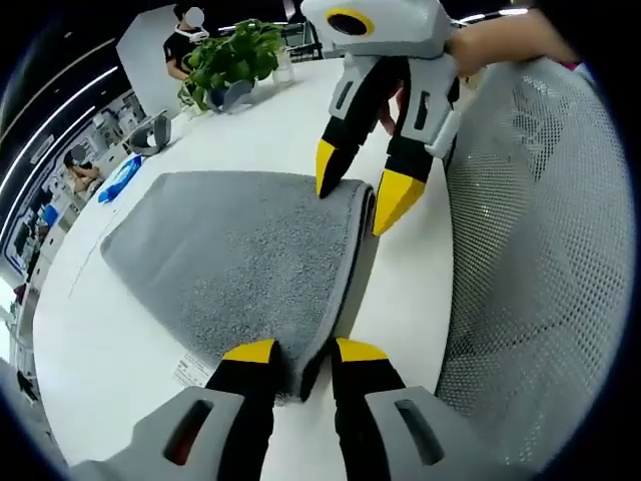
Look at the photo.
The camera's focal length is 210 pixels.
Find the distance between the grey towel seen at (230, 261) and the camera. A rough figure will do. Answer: Approximately 157 mm.
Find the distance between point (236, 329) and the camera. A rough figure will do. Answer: Approximately 122 mm.
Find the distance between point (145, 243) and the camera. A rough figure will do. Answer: Approximately 199 mm.
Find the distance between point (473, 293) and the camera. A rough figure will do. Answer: Approximately 117 mm.
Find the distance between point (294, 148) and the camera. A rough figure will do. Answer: Approximately 269 mm.
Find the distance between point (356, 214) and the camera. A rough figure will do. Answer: Approximately 155 mm.
